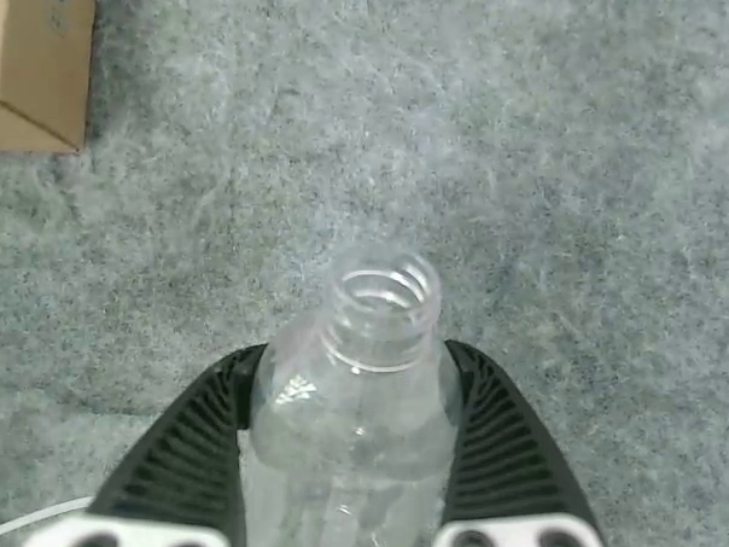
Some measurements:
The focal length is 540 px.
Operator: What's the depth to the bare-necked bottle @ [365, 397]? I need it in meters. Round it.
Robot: Along the camera's viewing axis, the bare-necked bottle @ [365, 397] is 0.12 meters out.
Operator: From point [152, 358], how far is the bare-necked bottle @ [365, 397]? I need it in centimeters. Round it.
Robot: A straight line from point [152, 358] to the bare-necked bottle @ [365, 397] would be 11 centimeters long.
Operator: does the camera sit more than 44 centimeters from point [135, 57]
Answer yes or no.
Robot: No.
